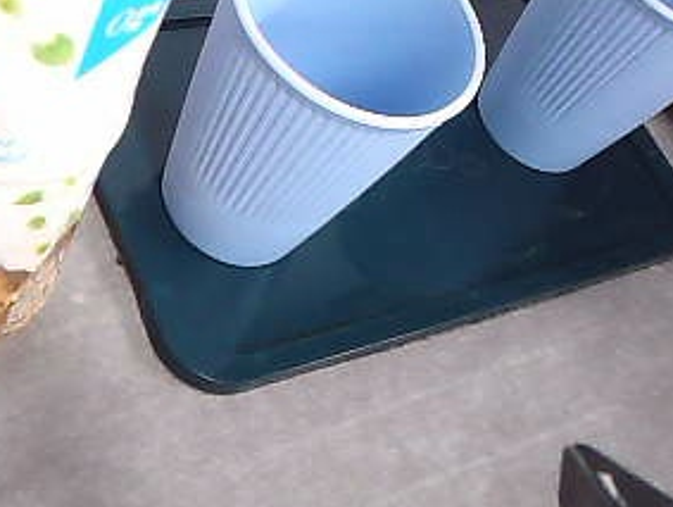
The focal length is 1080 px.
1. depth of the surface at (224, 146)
roughly 32.7 cm
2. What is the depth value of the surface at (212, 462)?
roughly 34.6 cm
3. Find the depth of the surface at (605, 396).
roughly 42.7 cm
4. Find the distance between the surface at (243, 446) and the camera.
roughly 35.3 cm
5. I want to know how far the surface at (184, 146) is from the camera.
roughly 35.1 cm
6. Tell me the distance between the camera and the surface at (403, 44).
roughly 35.1 cm
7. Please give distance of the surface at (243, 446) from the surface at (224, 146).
roughly 9.9 cm
